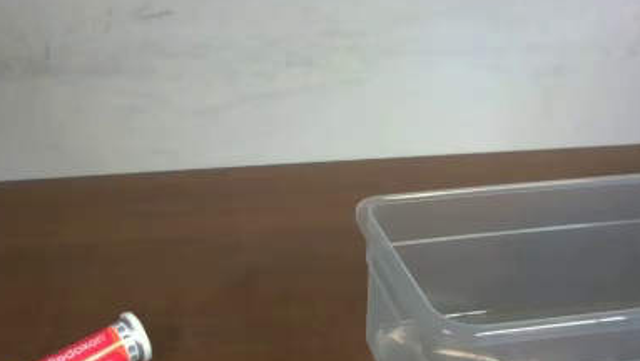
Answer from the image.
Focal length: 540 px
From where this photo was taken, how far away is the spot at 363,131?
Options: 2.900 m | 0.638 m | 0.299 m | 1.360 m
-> 0.638 m
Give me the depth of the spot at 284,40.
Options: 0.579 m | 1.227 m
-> 0.579 m
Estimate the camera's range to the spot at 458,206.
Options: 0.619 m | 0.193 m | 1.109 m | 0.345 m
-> 0.345 m
